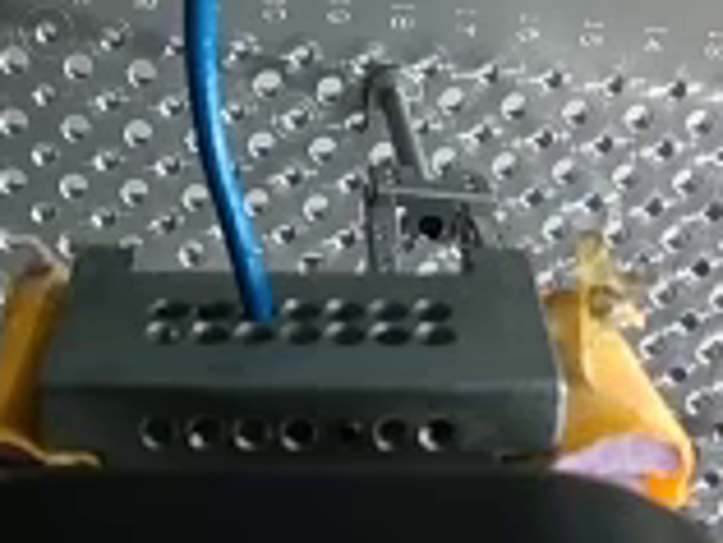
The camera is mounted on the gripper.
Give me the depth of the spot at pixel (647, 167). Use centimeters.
47.1

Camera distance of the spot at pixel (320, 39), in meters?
0.449

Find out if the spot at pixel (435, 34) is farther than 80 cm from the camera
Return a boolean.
False

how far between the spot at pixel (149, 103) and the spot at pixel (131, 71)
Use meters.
0.012

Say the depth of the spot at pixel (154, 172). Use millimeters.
461

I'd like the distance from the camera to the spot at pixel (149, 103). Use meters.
0.453

